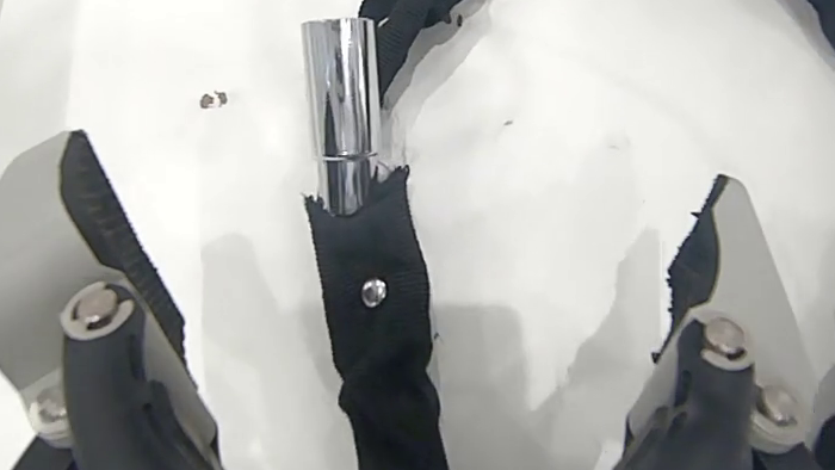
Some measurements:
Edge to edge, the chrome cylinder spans 18 millimetres.
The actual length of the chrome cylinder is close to 49 millimetres.
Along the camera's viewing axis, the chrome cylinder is 143 millimetres out.
